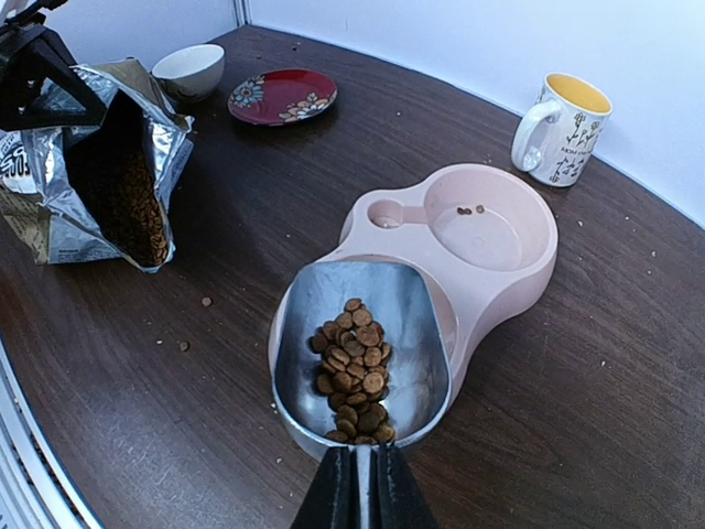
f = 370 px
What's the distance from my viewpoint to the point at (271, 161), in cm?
43.0 centimeters

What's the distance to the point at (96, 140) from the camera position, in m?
0.326 meters

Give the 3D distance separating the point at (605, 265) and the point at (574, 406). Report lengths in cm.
17.2 centimeters

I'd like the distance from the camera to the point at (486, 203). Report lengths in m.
0.375 meters

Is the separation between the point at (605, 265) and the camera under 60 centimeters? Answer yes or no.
Yes

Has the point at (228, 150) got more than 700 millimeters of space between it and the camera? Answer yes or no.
No

